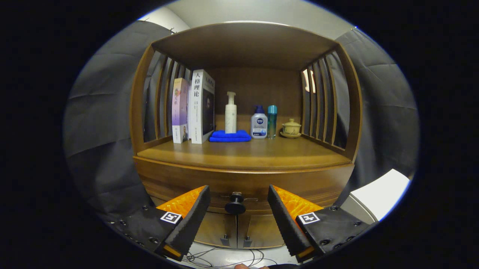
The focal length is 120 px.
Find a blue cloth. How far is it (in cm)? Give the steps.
Location: (240, 136)
Edge pixels: (211, 135), (249, 135)
Span in the image = 249 - 211 = 38 px
Real span: about 12.0 cm
Distance = focal length * real span / span in the image = 120 * 12.0 / 38 = 37.9 cm
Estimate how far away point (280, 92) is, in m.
0.490
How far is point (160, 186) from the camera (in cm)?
21.0
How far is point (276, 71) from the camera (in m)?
0.470
